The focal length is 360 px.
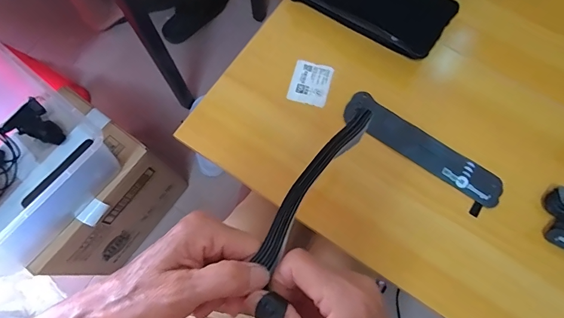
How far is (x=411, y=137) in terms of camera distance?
0.441 m

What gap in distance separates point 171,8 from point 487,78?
0.939 m

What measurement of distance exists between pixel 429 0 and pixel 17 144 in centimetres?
72.4

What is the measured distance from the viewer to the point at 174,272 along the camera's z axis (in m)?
0.199

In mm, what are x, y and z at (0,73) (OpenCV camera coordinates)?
(-487, -147, 622)

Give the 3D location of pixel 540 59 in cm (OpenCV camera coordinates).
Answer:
(34.2, -13.1, 47.5)

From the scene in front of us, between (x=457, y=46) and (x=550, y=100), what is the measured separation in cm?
13.4

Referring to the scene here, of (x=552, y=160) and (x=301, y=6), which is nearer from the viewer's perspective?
(x=552, y=160)

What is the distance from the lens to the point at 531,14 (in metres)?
0.485

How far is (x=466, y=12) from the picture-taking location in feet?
1.618

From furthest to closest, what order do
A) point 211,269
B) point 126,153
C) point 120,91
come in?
point 120,91 → point 126,153 → point 211,269

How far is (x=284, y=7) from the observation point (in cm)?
50.1

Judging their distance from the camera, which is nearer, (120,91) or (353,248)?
(353,248)

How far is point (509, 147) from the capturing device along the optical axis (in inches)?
17.78

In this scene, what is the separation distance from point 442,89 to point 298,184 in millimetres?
324

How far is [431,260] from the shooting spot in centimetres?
39.5

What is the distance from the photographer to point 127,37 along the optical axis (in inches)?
42.16

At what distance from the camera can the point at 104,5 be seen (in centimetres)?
105.9

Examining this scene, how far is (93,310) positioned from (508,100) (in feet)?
1.678

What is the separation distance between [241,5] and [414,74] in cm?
80.2

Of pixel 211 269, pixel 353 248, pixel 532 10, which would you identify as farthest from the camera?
pixel 532 10

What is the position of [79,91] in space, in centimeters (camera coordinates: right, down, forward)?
(-60.5, -20.1, 107.3)

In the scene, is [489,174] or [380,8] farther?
[380,8]
